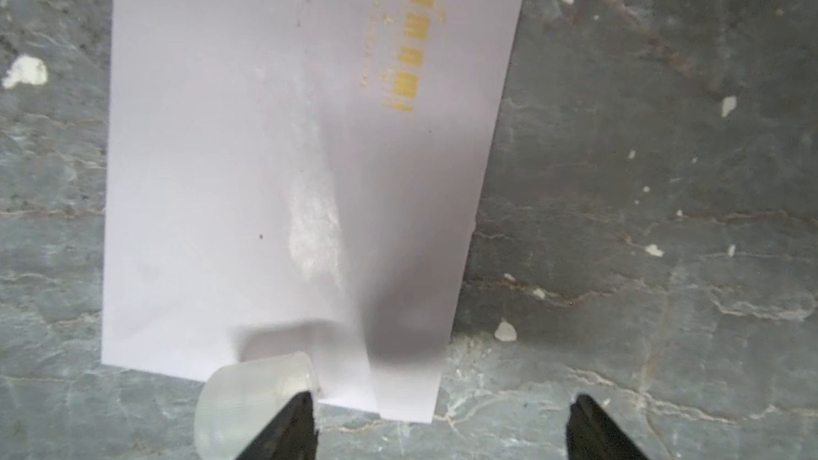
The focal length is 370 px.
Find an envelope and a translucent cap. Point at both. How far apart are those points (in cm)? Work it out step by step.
Envelope: at (281, 126), depth: about 10.8 cm
Translucent cap: at (247, 400), depth: about 11.1 cm
Offset in the image plane: about 7.8 cm
Depth offset = 11.1 - 10.8 = 0.3 cm
Straight-line distance = sqrt(offset in the image plane^2 + depth offset^2) = sqrt(7.8^2 + 0.3^2) = 7.8 cm
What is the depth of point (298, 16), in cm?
10.3
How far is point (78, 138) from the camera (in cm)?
10.8
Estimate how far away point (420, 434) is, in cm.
13.2
